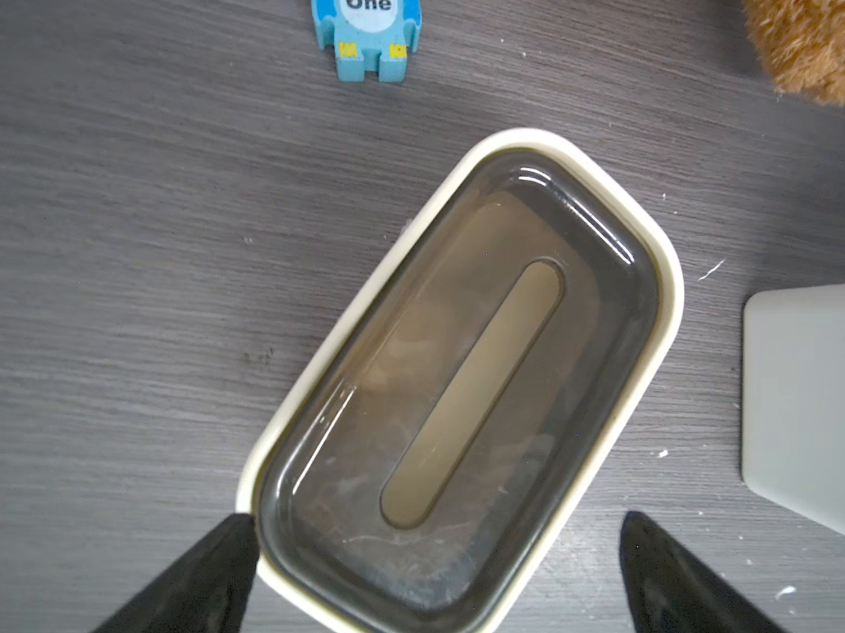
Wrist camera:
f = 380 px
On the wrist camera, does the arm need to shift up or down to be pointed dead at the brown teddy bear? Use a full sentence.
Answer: In my own camera frame, to point at the brown teddy bear I have to go up.
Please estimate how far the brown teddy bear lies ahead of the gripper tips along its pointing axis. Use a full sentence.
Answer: Along the tool axis, the brown teddy bear sits beyond the tool tip by 15.6 cm.
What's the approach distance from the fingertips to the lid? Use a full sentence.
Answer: The axial distance from the jaws to the lid is 9.8 cm.
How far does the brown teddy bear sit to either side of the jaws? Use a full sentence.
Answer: Measured sideways from the fingers, the position of the brown teddy bear is 19.7 cm to the right.
